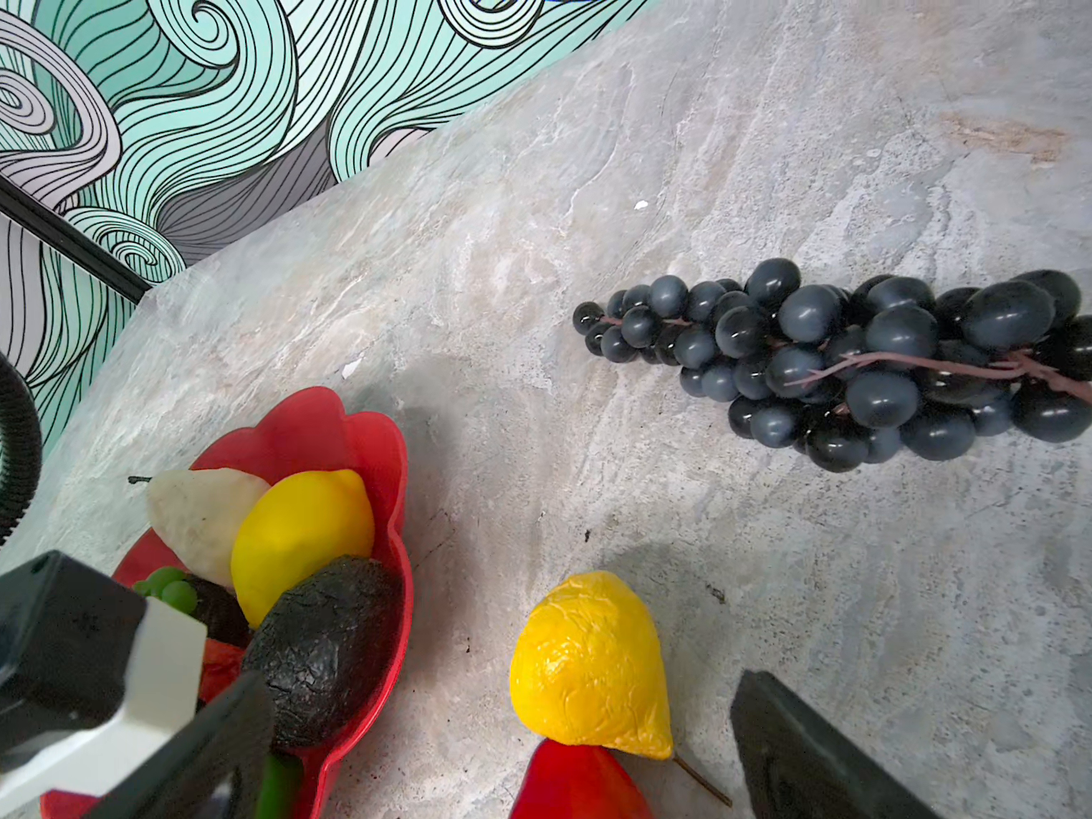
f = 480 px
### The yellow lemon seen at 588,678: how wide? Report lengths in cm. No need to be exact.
5 cm.

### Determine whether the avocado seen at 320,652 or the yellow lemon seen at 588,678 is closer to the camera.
The yellow lemon.

